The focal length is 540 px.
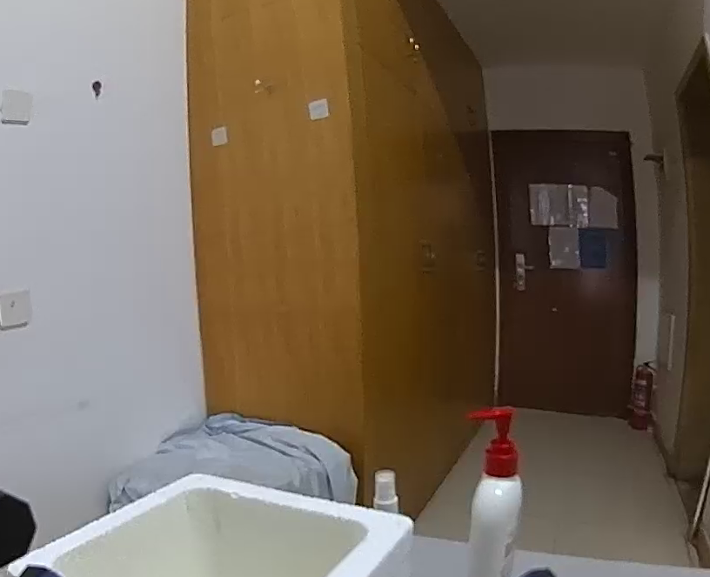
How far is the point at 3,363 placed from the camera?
107.2 centimetres

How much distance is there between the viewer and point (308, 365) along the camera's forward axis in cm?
161.3

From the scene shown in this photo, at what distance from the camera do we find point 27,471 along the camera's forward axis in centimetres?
109.5

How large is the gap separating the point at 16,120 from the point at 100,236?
1.391 feet

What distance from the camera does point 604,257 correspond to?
11.625ft

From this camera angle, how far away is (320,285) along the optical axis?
5.201 ft

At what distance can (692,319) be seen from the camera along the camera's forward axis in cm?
235.9

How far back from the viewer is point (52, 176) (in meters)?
1.234

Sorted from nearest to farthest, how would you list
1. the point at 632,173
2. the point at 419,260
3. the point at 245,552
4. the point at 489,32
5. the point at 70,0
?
the point at 245,552, the point at 70,0, the point at 419,260, the point at 489,32, the point at 632,173

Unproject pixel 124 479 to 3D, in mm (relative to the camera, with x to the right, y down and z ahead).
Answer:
(-640, 516, 1314)

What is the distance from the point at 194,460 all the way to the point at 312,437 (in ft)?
1.193

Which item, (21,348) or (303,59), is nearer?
(21,348)

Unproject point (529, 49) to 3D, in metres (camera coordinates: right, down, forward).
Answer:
(1.246, -1.748, 3.385)

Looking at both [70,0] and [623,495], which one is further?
[623,495]

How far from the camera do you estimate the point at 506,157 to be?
379.6cm

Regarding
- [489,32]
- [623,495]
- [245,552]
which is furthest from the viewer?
[489,32]

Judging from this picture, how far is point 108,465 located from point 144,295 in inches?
20.55

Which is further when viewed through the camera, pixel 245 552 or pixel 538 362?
pixel 538 362

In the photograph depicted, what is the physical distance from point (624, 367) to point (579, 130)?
1.715 metres

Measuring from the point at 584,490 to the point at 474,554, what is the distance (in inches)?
92.50

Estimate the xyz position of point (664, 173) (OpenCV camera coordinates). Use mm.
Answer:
(1985, -851, 2990)

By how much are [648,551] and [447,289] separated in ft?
4.824

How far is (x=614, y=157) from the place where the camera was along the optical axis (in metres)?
3.472
